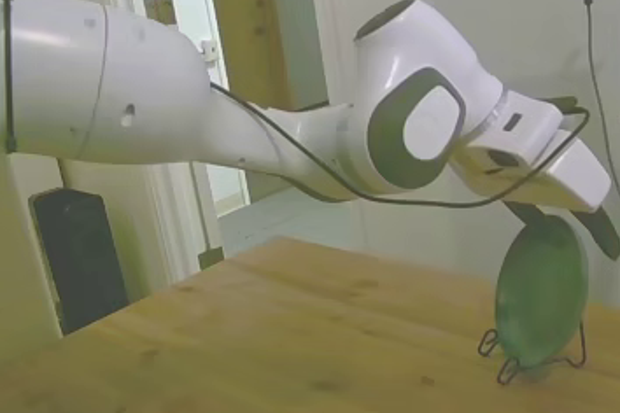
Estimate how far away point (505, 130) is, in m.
0.637
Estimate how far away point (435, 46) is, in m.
0.611
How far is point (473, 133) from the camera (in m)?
0.644
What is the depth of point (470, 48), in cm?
64.0
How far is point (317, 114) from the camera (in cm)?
66.4
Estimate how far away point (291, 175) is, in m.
0.662
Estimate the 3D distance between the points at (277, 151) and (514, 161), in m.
0.218
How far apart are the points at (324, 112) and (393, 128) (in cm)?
11.2
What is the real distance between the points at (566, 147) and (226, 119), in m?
0.305
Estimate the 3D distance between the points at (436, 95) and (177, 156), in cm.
22.1
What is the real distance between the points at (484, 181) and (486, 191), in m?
0.026
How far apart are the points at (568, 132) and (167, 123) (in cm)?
35.6
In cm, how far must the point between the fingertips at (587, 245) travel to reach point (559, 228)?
4.3
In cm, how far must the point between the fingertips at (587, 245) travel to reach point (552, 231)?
4.4
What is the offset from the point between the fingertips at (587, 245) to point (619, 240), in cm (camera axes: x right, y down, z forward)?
1.8, -1.1, -4.7
